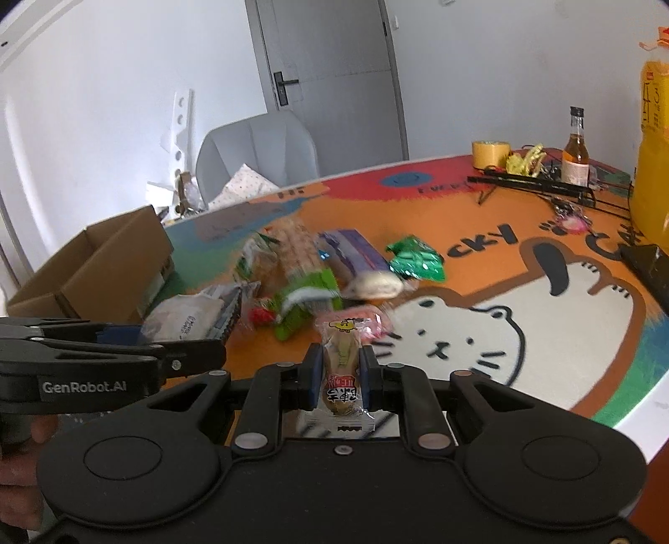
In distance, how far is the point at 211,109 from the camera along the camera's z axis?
5.434 feet

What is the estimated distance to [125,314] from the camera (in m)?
0.270

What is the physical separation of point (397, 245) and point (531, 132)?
91.1cm

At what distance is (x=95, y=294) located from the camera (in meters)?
0.233

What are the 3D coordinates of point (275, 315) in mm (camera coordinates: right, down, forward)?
(-55, 32, 249)

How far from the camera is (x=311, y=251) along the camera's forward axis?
285 millimetres

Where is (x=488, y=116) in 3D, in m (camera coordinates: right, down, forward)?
(0.579, -0.638, 1.029)

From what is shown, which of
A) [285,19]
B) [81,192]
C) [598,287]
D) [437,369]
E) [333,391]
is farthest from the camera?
[81,192]

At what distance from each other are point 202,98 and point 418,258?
6.516 feet

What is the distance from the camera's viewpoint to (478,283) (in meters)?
0.268

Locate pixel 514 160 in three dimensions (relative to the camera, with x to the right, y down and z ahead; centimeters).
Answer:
(29.5, -20.0, 45.6)

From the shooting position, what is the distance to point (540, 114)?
29.69 inches

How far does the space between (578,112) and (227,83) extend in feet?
6.310

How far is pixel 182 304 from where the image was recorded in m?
0.174

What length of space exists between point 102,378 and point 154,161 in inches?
85.73

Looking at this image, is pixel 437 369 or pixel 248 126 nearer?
pixel 437 369

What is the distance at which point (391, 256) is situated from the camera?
0.334 metres

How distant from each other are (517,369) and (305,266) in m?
0.194

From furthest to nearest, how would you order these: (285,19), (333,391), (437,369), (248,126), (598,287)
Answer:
(285,19) > (248,126) > (598,287) > (437,369) > (333,391)

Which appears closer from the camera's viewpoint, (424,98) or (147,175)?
(424,98)

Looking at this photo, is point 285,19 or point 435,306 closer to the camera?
point 435,306

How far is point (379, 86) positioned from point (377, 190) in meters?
1.697

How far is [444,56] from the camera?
1149mm
